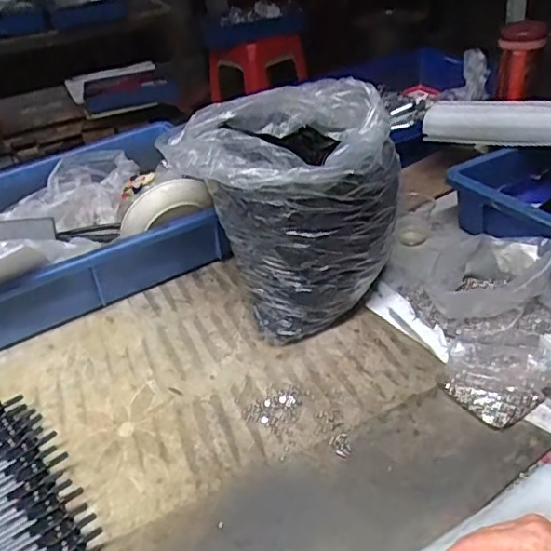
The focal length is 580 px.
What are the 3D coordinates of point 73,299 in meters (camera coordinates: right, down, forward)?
(-0.219, 0.026, 0.625)

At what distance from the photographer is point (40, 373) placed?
0.58 m

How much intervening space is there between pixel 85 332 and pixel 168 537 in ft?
0.88

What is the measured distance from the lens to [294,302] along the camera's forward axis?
55.7 centimetres

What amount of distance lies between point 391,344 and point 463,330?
0.07 metres

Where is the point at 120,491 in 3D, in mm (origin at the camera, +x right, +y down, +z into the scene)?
(-122, 171, 456)

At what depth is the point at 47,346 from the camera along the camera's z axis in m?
0.61

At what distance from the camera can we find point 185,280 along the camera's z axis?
68.4cm

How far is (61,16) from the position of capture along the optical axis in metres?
1.81

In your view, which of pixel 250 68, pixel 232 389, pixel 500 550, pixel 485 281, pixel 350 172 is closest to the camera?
pixel 500 550

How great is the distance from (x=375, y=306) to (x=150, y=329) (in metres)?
0.24

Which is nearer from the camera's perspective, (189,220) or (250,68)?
(189,220)

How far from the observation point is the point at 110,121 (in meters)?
2.47

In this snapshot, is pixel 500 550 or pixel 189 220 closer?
pixel 500 550

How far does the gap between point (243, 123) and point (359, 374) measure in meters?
0.28

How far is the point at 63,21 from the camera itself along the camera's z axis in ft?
6.00

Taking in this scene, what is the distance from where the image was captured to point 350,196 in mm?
496

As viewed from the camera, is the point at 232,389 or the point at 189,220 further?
the point at 189,220

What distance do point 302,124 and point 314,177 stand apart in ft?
0.41

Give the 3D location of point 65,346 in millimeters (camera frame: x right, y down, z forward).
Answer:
(-219, 74, 605)

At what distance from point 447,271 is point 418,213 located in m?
0.15

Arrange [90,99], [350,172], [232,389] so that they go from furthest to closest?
1. [90,99]
2. [232,389]
3. [350,172]

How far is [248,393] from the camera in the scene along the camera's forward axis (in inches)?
20.85
